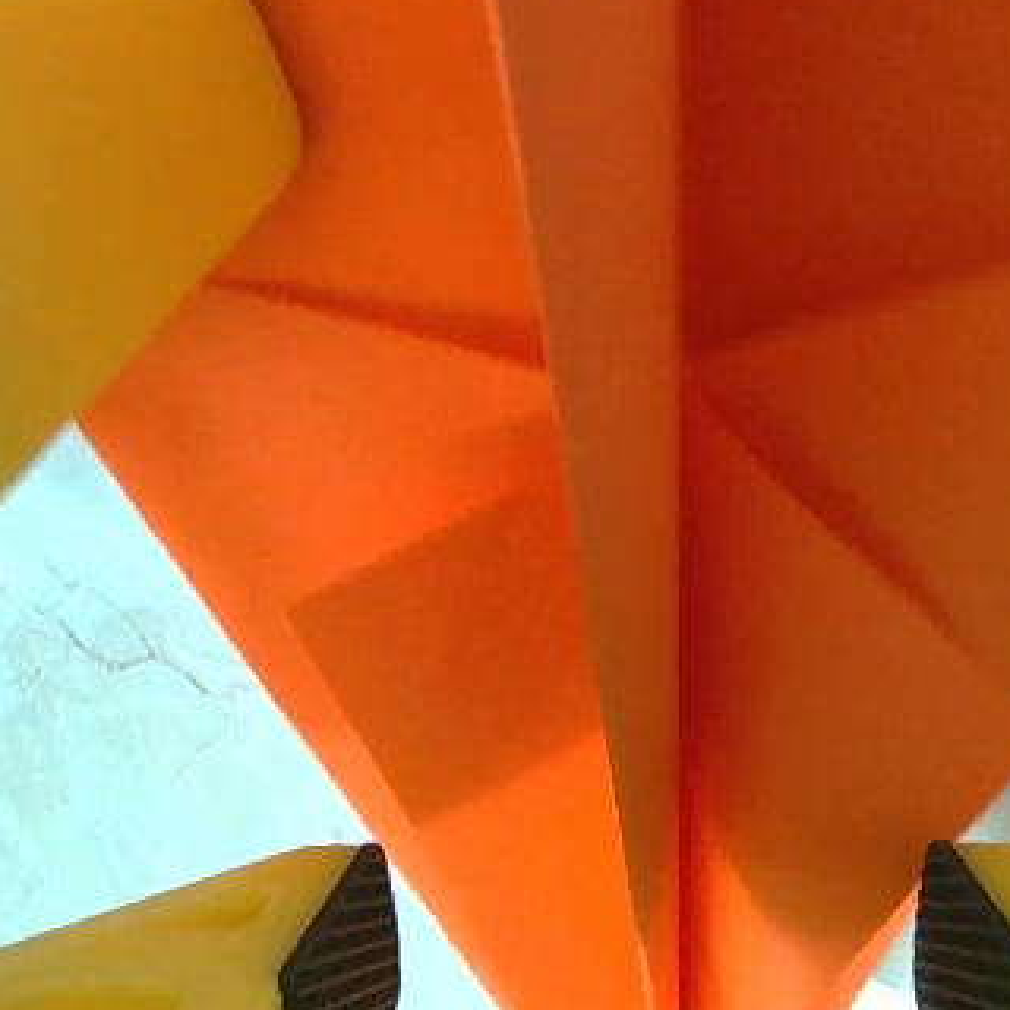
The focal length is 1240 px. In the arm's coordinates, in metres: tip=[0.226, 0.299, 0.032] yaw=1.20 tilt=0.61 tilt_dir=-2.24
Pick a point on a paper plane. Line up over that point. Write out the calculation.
Paper plane: at (967, 153)
Where the gripper would land: (713, 850)
Gap right in the picture: about 0.015 m
Gap up in the picture: about 0.055 m
Picture right, in the arm's axes = (cos(yaw), sin(yaw)) = (cos(1.20), sin(1.20)) = (0.362, 0.932)
Picture up, in the arm's axes = (-sin(yaw), cos(yaw)) = (-0.932, 0.362)
Move = gap right * picture right + gap up * picture up = 0.015 * (0.362, 0.932) + 0.055 * (-0.932, 0.362) = (-0.046, 0.034) m
New position = tip + move = (0.226, 0.299) + (-0.046, 0.034) = (0.180, 0.333) m
Length of the move = sqrt((-0.046)^2 + 0.034^2) = 0.057 m
Lined up before moving (within 0.02 m)? 0.057 >= 0.02, so no
